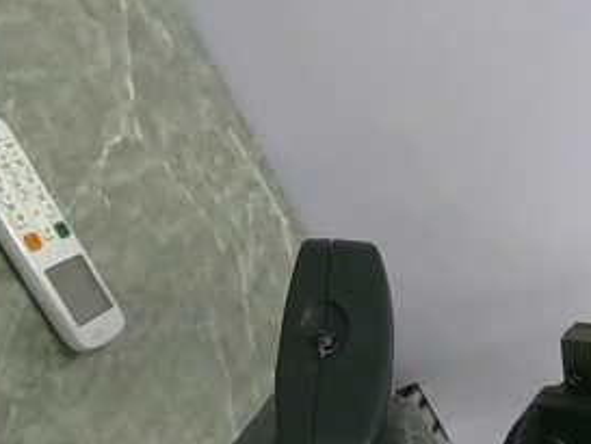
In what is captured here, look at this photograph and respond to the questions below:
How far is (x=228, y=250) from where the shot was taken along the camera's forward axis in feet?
2.27

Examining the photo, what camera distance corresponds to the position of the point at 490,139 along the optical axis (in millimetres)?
782

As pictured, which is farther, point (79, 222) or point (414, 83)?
point (414, 83)

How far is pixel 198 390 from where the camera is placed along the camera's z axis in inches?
22.63

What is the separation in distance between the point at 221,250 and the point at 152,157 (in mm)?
89

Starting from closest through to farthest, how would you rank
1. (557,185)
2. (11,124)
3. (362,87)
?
(11,124) < (557,185) < (362,87)

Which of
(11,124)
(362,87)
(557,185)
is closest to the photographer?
(11,124)

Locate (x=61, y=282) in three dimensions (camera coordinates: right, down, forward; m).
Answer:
(-0.130, 0.035, 0.488)

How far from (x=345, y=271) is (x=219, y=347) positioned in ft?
1.72

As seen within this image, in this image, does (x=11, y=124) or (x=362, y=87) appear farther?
(x=362, y=87)

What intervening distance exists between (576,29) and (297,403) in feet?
2.33

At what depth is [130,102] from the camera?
674 mm

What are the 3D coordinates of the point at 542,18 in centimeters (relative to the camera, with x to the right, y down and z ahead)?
(21.7, -17.8, 74.5)

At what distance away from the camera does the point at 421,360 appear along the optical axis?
853mm

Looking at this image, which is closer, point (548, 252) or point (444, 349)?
point (548, 252)

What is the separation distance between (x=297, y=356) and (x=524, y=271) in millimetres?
730

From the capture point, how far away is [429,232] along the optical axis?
82.2 centimetres

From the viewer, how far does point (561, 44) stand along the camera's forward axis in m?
0.74

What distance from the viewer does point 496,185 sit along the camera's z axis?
788 mm

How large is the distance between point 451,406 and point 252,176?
31.1 centimetres

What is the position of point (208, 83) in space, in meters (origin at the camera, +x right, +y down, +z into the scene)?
(-0.076, -0.124, 0.798)

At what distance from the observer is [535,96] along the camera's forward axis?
759mm

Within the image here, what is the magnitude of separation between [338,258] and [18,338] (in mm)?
399
